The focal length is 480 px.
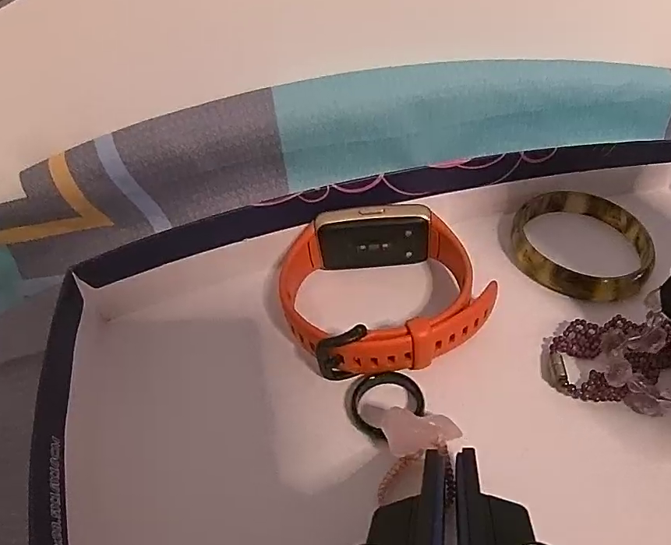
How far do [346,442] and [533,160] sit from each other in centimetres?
13.7

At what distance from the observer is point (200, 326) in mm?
172

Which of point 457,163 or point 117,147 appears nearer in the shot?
point 457,163

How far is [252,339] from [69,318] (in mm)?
71

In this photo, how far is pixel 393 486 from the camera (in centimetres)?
11.9

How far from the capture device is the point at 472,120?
24.1cm

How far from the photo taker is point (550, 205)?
196mm

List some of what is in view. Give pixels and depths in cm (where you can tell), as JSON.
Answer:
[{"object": "black ring", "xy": [374, 406]}, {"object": "mottled green-brown bangle", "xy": [581, 252]}, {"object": "pink stone pendant", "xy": [423, 433], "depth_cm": 12.6}, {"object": "purple bead bracelet", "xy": [636, 362]}, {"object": "shallow white box", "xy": [144, 433], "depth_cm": 14.3}, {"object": "orange watch", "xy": [379, 299], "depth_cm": 17.2}]

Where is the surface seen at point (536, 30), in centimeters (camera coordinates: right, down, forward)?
(10.4, -14.3, 23.2)

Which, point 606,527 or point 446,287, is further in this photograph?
point 446,287

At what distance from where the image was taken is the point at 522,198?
19.6cm

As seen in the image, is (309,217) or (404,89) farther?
(404,89)

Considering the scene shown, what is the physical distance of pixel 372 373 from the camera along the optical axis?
146 millimetres

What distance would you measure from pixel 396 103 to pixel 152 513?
0.207 metres

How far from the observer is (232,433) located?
0.458ft

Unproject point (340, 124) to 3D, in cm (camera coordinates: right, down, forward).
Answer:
(0.0, -7.4, 23.2)

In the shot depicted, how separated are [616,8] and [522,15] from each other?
0.218 ft

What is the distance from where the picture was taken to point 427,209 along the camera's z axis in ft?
0.557
